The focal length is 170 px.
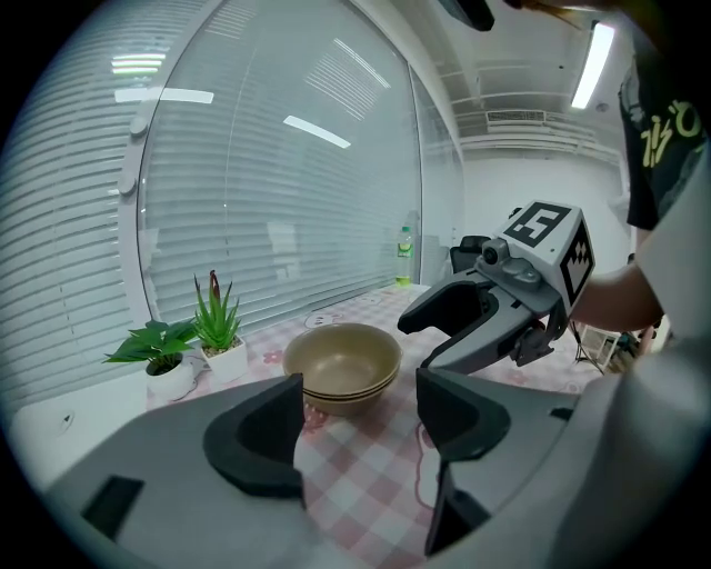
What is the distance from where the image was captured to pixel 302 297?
0.421 m

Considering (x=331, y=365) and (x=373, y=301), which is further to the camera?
(x=373, y=301)

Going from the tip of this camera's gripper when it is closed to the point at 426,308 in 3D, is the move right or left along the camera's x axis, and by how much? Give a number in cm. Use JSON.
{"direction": "right", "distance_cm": 7.2}

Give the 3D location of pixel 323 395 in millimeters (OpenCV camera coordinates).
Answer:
(-27, 88, 120)

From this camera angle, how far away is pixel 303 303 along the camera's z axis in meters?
0.425

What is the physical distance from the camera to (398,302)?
1.558ft

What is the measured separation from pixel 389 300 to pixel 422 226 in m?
0.643

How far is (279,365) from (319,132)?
1.797 feet

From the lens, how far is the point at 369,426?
0.431ft

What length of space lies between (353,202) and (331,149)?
173 mm

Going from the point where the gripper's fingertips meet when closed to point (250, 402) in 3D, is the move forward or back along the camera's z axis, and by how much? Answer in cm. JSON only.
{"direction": "back", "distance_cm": 6.0}

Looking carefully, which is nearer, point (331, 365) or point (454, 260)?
point (331, 365)

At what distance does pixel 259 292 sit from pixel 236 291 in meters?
0.050

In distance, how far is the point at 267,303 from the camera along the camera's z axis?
34.8 cm

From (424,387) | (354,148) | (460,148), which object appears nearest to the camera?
(424,387)

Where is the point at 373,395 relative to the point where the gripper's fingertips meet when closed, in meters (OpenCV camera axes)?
(0.006, 0.039, 0.017)

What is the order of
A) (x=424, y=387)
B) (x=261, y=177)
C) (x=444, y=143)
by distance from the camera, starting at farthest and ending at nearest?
(x=444, y=143) > (x=261, y=177) > (x=424, y=387)

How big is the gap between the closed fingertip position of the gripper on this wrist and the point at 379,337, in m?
0.092

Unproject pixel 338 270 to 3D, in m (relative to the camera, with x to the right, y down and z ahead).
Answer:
(-0.058, -0.047, 0.502)

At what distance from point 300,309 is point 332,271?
0.145m

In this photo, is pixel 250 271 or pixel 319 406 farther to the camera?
pixel 250 271

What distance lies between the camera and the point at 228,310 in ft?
0.930

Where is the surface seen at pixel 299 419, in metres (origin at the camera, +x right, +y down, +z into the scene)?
(-0.030, 0.070, 0.071)

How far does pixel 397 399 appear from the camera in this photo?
16.4 centimetres

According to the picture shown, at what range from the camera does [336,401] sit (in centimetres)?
11.9

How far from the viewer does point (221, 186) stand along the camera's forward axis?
23.2cm

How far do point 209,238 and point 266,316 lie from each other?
0.655 ft
